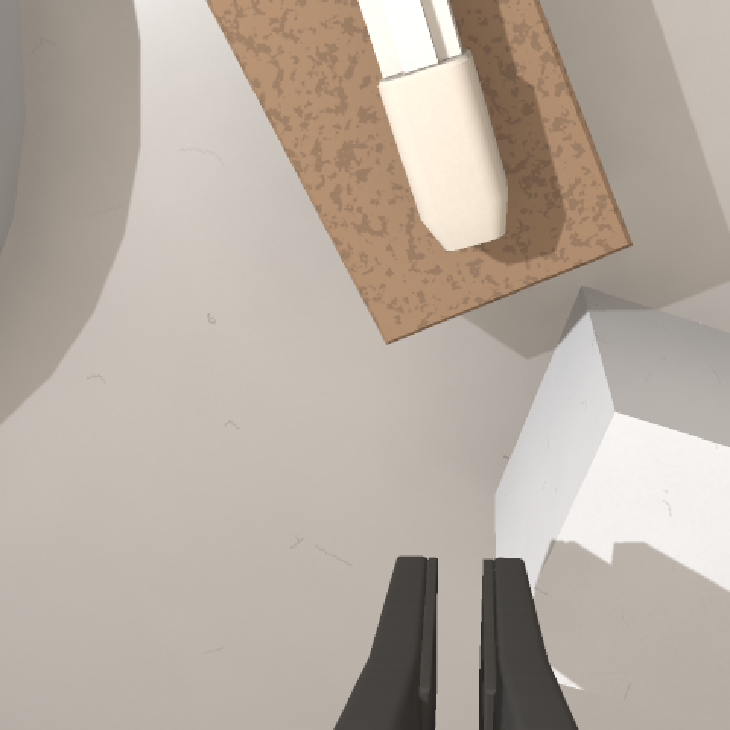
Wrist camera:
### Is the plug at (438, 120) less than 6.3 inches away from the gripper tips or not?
yes

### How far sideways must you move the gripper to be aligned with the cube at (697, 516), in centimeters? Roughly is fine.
right 4 centimeters

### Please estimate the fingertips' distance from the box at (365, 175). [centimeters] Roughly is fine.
7 centimeters

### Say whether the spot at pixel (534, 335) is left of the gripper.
no

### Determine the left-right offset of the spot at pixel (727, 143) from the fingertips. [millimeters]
right 51 millimeters

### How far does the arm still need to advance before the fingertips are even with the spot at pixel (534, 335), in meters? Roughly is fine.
0.08 meters

